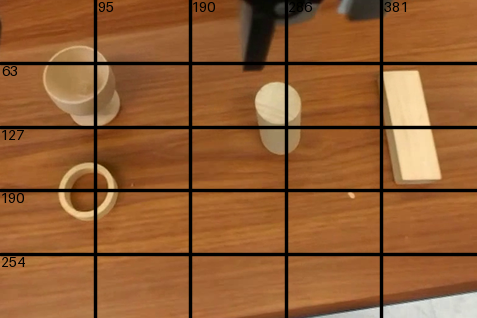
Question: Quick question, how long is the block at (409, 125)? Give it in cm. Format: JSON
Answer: {"result_cm": 9.4}

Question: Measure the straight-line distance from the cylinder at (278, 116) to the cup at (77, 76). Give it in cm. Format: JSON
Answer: {"result_cm": 15.2}

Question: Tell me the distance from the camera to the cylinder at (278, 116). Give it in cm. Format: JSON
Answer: {"result_cm": 31.0}

